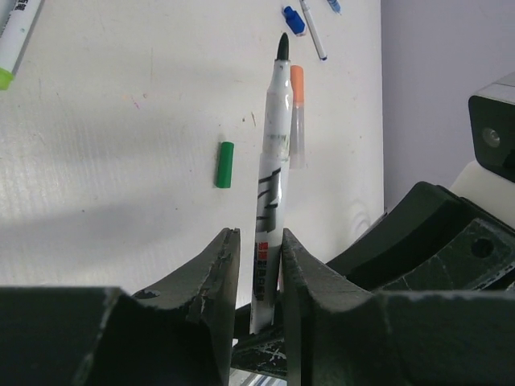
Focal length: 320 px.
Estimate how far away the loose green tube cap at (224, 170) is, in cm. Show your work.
Physical size ≈ 4.1 cm
Endpoints: (223, 187), (228, 141)
Size in the image = √((228 − 223)² + (187 − 141)²) = 46 px
Distance from the camera = focal length × physical size / size in the image = 320 × 4.1 / 46 = 28.5 cm
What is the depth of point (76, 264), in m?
0.188
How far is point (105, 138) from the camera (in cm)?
19.9
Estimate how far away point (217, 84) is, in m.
0.277
